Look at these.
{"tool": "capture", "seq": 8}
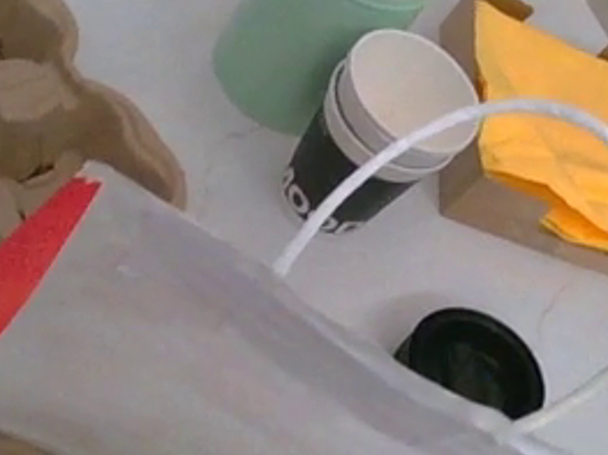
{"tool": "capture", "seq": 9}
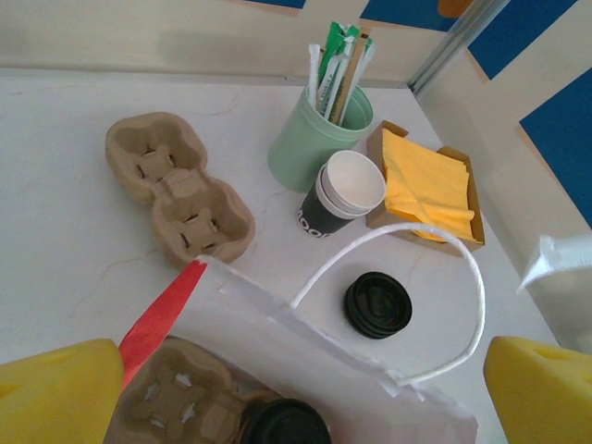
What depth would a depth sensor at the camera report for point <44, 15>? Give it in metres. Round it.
Maybe 0.47 m.

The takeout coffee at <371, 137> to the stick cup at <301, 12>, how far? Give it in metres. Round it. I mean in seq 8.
About 0.10 m, straight-line.

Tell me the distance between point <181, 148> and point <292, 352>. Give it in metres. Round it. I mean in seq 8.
About 0.33 m.

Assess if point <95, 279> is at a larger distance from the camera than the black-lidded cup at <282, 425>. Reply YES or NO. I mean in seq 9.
YES

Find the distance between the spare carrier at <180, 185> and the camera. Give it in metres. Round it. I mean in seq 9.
It's roughly 0.43 m from the lens.

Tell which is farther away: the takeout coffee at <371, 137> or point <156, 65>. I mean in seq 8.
My answer is point <156, 65>.

